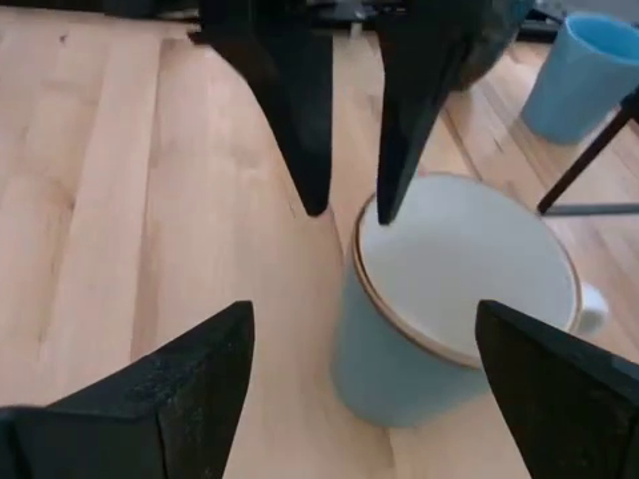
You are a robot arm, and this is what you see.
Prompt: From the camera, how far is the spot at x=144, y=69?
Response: Approximately 0.413 m.

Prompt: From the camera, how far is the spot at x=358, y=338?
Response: Approximately 0.188 m.

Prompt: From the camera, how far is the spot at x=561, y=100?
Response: Approximately 0.410 m.

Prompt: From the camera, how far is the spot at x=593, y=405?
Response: Approximately 0.065 m.

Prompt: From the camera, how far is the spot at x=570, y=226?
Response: Approximately 0.366 m.

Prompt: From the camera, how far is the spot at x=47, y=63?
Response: Approximately 0.399 m.

